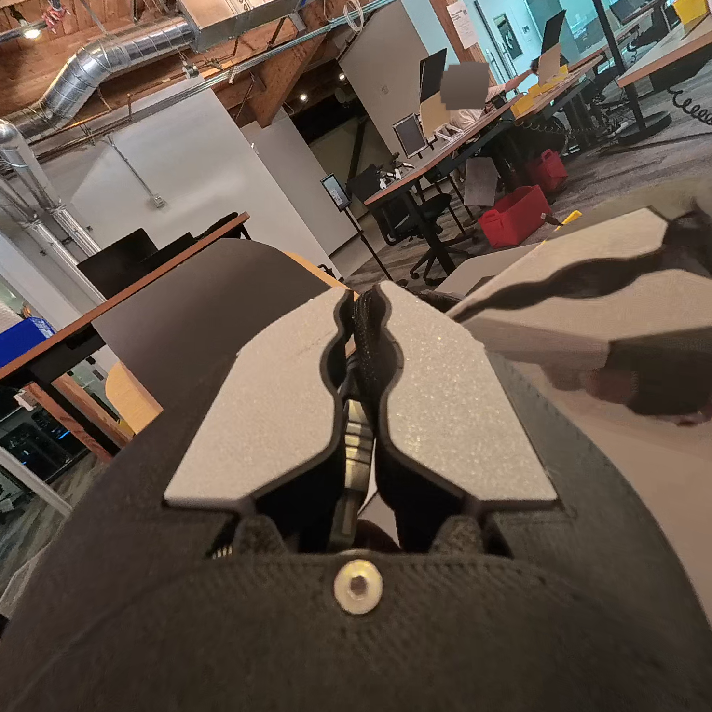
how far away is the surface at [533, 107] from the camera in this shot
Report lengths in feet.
The depth is 9.2 ft.
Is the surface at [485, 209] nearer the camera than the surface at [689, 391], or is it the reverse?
Looks like the surface at [689, 391].
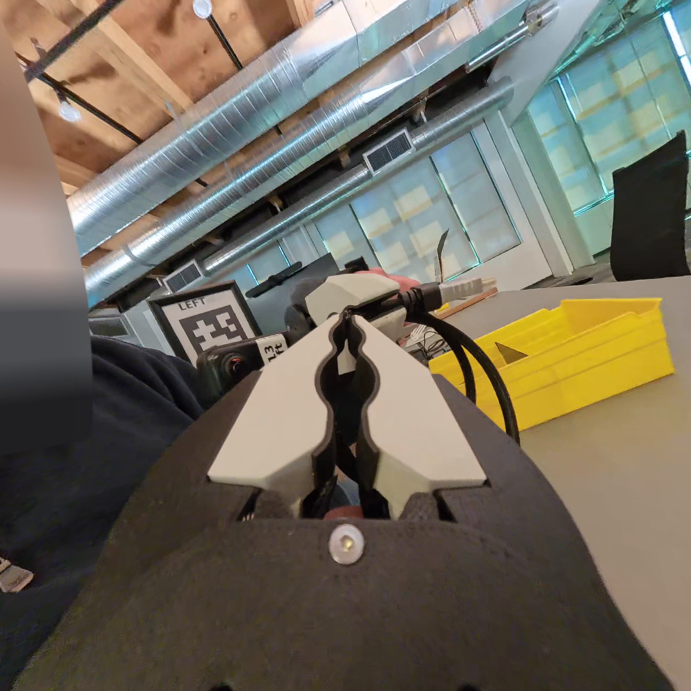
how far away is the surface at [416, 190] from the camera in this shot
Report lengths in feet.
The depth is 16.3 ft.
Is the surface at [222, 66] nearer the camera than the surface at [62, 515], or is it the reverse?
Looks like the surface at [62, 515].
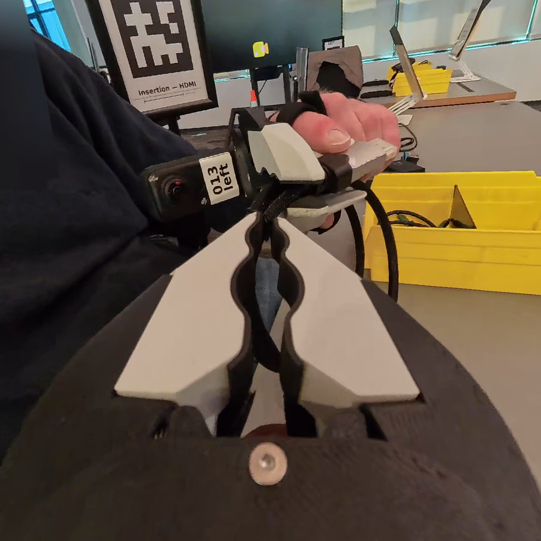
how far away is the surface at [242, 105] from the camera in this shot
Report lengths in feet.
The depth is 14.2 ft.
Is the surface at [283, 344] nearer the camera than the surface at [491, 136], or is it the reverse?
Looks like the surface at [283, 344].
